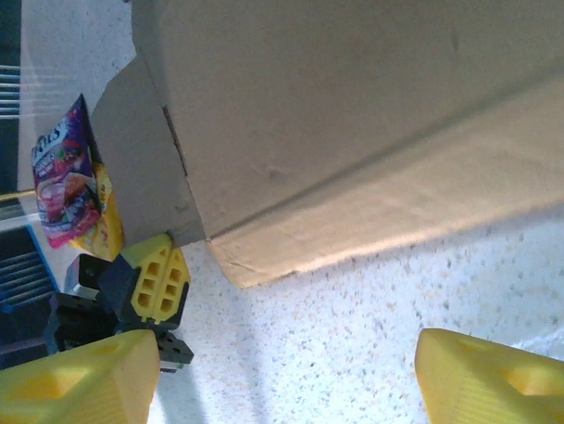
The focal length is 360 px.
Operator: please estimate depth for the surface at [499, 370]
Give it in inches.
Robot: 2.7 in
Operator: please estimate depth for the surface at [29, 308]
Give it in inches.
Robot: 31.3 in
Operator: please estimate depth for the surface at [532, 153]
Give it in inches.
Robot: 5.5 in
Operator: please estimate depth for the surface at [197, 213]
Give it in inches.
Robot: 10.6 in
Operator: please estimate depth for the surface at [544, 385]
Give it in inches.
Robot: 2.7 in
